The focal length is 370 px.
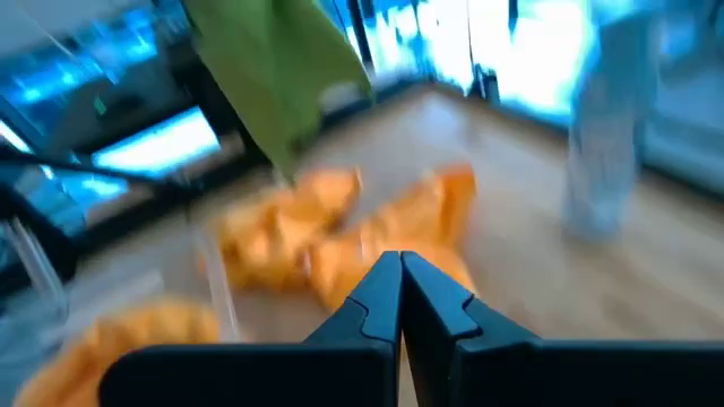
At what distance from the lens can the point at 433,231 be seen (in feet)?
1.453

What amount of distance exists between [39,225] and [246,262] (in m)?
0.361

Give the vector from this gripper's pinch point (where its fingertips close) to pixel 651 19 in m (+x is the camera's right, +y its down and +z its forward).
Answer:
(0.182, -0.145, 0.140)

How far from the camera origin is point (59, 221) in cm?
58.5

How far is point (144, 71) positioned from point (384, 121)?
78.9cm

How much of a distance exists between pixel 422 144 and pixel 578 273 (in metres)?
0.318

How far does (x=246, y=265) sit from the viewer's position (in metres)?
0.456

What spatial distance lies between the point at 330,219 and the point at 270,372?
473mm

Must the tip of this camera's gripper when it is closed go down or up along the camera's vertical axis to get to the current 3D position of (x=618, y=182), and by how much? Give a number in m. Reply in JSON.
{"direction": "up", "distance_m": 0.039}

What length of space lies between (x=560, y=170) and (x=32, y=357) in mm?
730

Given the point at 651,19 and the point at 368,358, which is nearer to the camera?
the point at 368,358

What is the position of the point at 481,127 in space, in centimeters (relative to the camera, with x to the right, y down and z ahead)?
(18.5, -12.8, 60.5)

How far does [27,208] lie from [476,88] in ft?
2.456

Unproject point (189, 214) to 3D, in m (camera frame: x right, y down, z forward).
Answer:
(-0.307, 0.017, 0.626)

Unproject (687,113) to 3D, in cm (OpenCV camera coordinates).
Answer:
(157.9, -45.2, 180.9)

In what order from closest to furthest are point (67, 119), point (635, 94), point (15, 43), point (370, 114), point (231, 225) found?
point (635, 94)
point (231, 225)
point (370, 114)
point (67, 119)
point (15, 43)

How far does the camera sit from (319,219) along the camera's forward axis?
49.6 centimetres

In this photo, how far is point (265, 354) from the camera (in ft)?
0.114

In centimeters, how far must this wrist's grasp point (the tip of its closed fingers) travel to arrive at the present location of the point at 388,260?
1.3

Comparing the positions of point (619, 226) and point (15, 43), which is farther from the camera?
point (15, 43)

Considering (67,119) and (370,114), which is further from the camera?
(67,119)

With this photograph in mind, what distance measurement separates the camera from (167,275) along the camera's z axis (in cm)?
52.5

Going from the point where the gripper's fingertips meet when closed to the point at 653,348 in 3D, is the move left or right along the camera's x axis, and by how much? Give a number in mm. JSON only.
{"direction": "right", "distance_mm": 18}

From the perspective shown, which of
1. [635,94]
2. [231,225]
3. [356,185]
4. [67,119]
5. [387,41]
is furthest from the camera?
[387,41]

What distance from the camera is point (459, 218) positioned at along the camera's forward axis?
0.444 meters

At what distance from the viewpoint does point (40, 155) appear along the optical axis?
51.5cm

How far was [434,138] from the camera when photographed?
0.613m
